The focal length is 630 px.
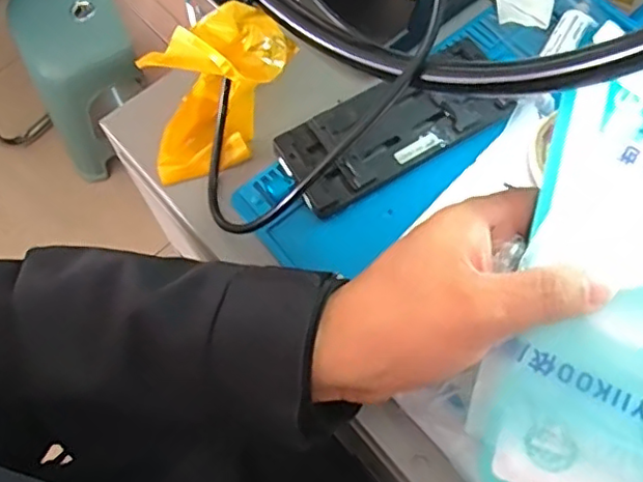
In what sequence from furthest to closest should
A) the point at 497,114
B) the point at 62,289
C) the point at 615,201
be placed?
the point at 497,114
the point at 62,289
the point at 615,201

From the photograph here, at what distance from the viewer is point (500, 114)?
40.6 centimetres

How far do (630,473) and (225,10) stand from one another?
0.298m

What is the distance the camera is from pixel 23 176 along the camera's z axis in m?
1.303

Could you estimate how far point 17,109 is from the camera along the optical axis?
1.279 metres

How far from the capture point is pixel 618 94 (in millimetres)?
269

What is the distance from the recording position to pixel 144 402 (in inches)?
11.65

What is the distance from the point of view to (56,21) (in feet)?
3.451

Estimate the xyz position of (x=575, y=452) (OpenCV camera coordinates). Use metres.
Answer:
(0.099, 0.081, 0.261)

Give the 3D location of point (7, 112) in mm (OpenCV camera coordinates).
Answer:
(-657, -272, 1280)

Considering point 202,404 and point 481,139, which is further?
point 481,139

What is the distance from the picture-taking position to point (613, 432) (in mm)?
258

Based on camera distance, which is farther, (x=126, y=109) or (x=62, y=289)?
(x=126, y=109)

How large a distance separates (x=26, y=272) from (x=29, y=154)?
3.566 ft

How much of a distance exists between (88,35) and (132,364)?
0.933 metres

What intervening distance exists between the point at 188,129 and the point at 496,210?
213mm

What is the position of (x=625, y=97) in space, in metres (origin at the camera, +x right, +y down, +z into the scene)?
(0.128, -0.062, 0.268)

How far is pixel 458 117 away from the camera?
0.397 m

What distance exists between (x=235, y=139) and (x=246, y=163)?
0.72 inches

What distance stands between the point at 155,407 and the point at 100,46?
3.017 ft

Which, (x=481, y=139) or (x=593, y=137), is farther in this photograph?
(x=481, y=139)

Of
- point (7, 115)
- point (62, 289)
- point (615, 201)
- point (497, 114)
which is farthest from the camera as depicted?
point (7, 115)

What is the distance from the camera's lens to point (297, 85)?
1.466ft
